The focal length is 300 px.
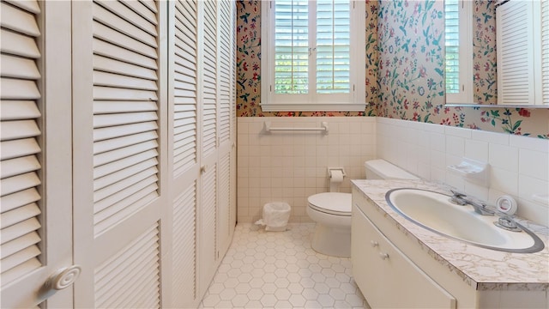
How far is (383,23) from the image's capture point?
275 cm

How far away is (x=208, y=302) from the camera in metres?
1.76

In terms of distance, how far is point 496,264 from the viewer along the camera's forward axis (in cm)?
86

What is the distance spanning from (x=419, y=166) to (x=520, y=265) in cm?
130

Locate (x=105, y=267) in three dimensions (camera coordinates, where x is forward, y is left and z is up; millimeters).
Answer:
(768, 426, -285)

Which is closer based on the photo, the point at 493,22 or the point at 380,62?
the point at 493,22

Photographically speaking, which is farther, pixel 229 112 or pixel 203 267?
pixel 229 112

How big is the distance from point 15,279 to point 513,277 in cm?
110

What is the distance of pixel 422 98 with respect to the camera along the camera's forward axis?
212cm

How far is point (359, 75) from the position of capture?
9.47ft

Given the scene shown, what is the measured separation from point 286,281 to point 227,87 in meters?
1.44

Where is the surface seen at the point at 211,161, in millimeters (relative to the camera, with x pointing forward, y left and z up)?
(1823, 379, -44)

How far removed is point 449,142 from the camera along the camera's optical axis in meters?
1.76

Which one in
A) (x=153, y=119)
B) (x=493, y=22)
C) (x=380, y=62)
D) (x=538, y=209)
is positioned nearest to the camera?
(x=153, y=119)

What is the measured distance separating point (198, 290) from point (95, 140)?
1.17 metres

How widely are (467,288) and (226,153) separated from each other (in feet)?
5.81

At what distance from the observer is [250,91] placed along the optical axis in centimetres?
291

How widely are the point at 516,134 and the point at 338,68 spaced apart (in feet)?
5.85

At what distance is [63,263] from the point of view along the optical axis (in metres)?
0.60

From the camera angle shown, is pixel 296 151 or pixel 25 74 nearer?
pixel 25 74

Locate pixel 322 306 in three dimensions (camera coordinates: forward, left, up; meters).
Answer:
(1.74, -0.27, -0.87)

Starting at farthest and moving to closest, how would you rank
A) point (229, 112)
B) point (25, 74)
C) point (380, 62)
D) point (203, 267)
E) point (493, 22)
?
point (380, 62)
point (229, 112)
point (203, 267)
point (493, 22)
point (25, 74)

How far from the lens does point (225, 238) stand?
7.48 feet
